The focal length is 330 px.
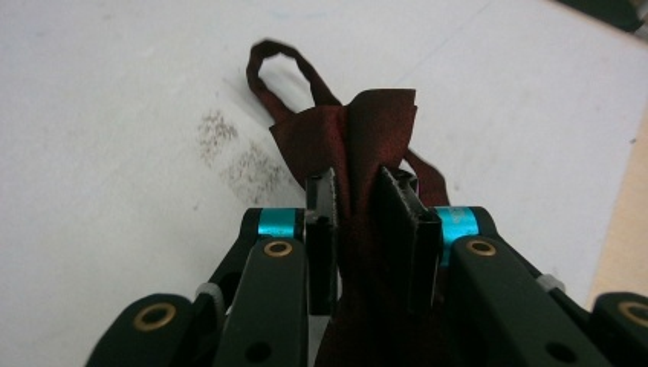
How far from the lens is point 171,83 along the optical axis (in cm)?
16.7

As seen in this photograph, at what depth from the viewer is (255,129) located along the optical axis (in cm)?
15.8

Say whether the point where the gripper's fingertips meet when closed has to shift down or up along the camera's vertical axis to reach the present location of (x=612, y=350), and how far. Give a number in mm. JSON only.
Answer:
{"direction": "down", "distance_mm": 19}

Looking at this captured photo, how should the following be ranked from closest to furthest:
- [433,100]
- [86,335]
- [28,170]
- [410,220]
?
[410,220]
[86,335]
[28,170]
[433,100]

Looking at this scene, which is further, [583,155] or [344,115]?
[583,155]

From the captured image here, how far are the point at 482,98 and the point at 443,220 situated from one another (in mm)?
141

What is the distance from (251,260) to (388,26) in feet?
0.68

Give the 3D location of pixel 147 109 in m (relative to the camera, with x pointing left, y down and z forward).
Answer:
(0.083, -0.035, 0.156)

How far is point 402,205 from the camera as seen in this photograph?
0.09 m

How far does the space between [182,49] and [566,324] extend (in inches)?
7.86

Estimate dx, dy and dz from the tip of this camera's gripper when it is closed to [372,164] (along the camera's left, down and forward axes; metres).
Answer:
(-0.008, -0.015, 0.002)

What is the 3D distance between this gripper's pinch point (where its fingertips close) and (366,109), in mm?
39

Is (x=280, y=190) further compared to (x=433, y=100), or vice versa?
(x=433, y=100)

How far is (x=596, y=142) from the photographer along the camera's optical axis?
0.19 m

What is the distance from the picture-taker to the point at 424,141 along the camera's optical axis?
0.17 metres

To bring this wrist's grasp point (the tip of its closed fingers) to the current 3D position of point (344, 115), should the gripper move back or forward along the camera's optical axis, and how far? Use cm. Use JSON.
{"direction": "forward", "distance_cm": 1.9}

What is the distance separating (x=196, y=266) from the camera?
11.9 cm

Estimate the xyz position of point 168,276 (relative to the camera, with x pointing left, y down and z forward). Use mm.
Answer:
(54, 32, 116)

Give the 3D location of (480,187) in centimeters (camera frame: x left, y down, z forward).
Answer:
(-7.5, 0.2, 15.7)

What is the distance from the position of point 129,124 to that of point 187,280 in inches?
3.16

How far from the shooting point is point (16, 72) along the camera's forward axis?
0.16 meters

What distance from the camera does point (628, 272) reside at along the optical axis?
14.2 cm

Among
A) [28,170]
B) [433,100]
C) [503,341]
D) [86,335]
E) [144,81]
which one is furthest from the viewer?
[433,100]

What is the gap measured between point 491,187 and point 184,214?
138 millimetres

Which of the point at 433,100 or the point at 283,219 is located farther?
the point at 433,100

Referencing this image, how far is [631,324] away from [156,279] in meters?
0.12

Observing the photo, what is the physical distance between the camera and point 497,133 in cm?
17.9
